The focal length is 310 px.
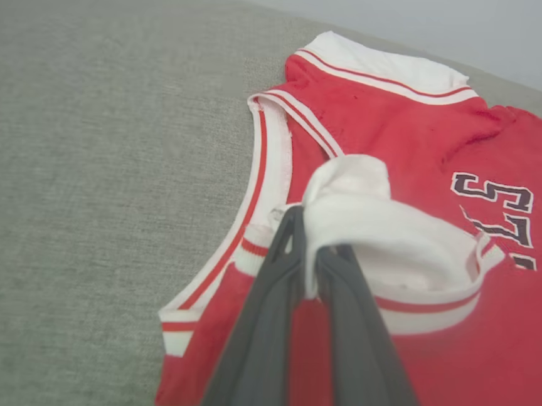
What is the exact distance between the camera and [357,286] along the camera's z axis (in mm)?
71

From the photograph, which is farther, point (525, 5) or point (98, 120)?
point (525, 5)

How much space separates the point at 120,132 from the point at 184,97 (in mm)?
48

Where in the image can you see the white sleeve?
(386,240)

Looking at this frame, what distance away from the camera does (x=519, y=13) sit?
1.409 feet

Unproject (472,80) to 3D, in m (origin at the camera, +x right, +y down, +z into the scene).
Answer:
(0.231, -0.143, 0.317)

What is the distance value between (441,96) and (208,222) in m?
0.223

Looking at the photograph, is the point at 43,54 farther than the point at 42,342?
Yes

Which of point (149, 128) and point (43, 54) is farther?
point (43, 54)

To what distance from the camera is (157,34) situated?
0.832 feet

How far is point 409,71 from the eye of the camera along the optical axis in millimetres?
262

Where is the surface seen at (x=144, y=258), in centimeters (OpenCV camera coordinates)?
(-5.6, 2.5, 14.9)

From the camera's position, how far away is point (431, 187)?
18.9 centimetres

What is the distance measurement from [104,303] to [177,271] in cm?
3.0

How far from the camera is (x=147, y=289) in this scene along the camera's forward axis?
14.1 cm

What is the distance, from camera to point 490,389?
5.20 inches

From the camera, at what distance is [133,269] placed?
14.5 centimetres

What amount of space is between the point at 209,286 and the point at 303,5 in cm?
49.1
